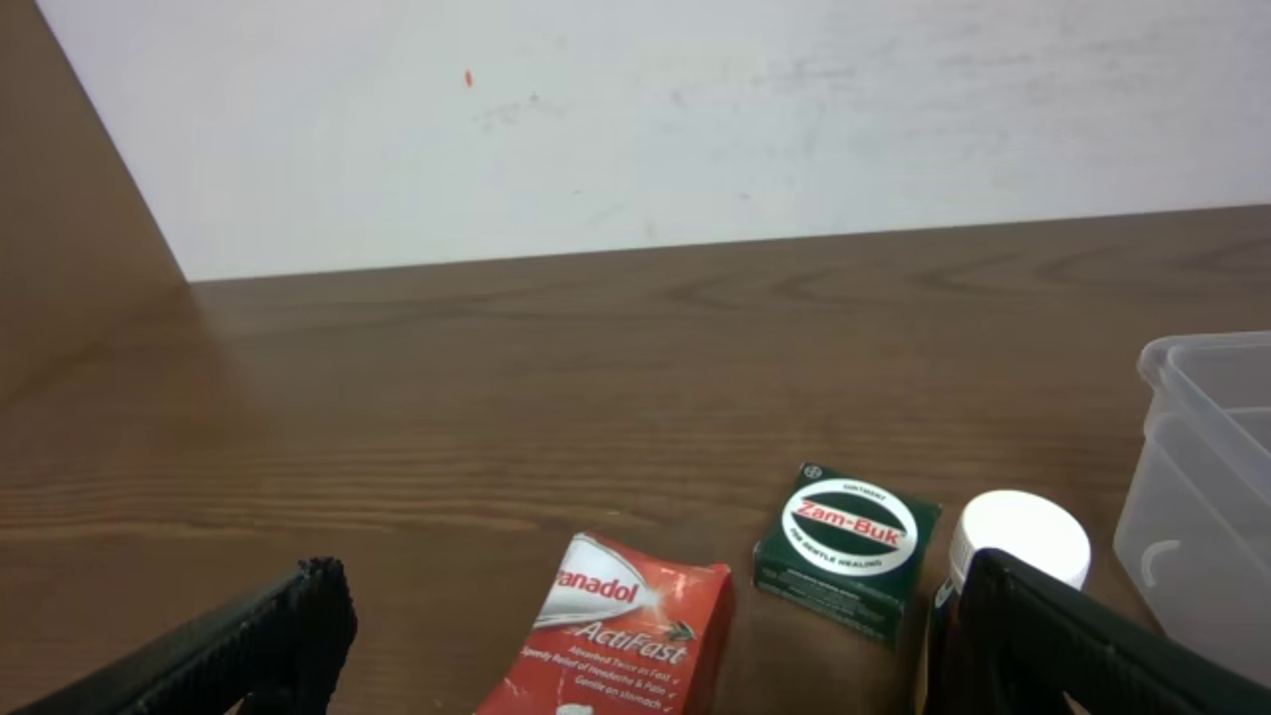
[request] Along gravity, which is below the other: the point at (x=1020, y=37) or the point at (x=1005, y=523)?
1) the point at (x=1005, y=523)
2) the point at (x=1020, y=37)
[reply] 1
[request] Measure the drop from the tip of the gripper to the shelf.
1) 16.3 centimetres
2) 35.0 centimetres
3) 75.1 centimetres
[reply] 1
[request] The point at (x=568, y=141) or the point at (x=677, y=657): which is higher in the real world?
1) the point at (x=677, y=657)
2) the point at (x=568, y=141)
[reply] 2
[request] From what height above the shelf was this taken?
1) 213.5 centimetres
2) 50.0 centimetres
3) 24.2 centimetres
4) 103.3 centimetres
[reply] 3
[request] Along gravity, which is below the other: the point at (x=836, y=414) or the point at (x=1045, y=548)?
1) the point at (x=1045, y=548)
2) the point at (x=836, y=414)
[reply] 2
